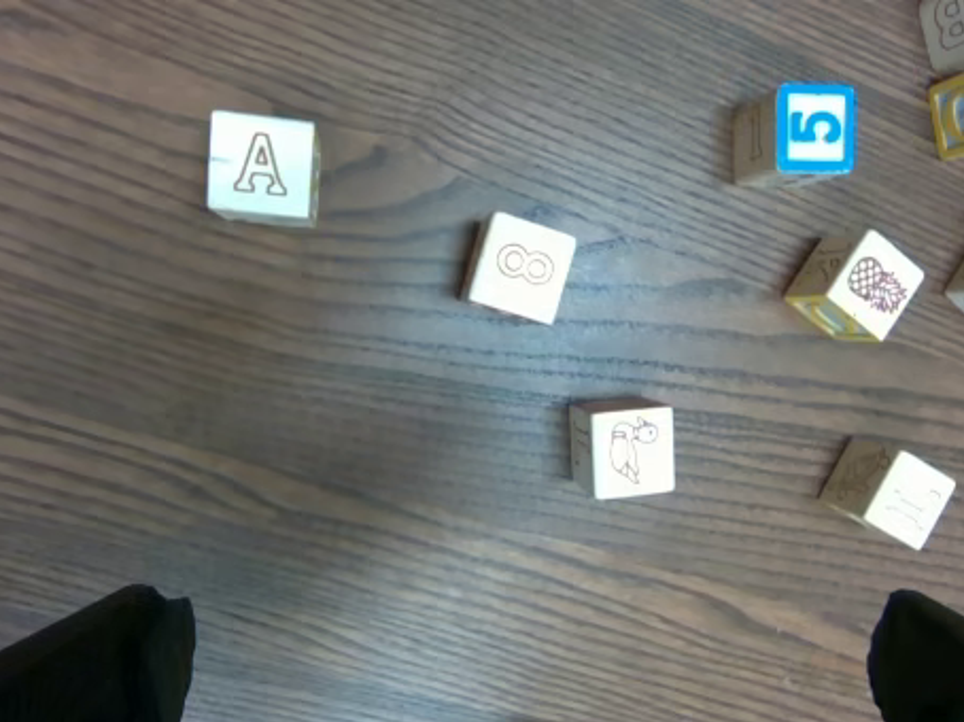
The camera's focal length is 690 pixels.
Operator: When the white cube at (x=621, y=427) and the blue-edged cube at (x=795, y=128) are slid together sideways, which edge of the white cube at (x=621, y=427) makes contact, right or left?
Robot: Right
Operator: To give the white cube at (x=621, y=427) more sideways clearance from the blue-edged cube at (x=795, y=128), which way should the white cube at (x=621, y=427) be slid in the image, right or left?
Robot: Left
